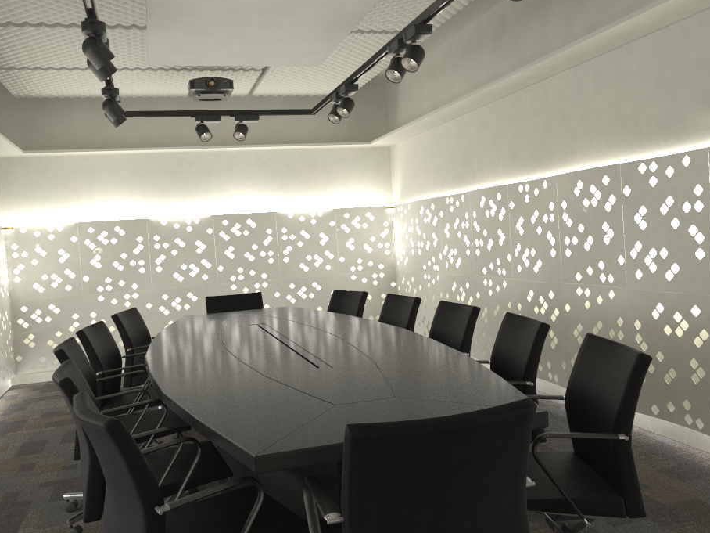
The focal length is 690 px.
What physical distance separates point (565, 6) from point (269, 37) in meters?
1.80

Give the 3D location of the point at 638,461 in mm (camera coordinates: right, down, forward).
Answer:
(1307, 898, 3203)

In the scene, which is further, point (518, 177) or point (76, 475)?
point (518, 177)

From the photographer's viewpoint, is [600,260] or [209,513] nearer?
[209,513]

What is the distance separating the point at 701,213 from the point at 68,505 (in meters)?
3.08

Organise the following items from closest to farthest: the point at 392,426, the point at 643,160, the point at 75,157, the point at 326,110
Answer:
the point at 392,426 < the point at 643,160 < the point at 75,157 < the point at 326,110

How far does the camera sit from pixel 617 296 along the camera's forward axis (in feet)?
12.2

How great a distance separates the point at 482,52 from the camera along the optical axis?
5.08 metres

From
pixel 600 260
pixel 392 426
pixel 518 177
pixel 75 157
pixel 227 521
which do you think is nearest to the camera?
pixel 392 426

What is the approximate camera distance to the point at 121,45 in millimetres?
4617

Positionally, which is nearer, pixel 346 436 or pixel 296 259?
pixel 346 436

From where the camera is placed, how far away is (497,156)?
4979mm

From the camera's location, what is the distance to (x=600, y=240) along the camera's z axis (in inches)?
150

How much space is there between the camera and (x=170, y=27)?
10.6 ft

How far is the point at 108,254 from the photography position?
6.27 meters

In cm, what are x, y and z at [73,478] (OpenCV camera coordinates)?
(-142, 107, 351)

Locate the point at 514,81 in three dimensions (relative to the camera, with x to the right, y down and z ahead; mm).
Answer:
(991, -1154, 4301)

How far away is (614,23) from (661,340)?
5.05 feet

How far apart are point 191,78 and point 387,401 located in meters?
4.40

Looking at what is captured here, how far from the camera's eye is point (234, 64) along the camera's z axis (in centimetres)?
398

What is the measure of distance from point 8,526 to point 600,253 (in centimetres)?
318

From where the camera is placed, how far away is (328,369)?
2.47 meters

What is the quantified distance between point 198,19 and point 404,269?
396 cm
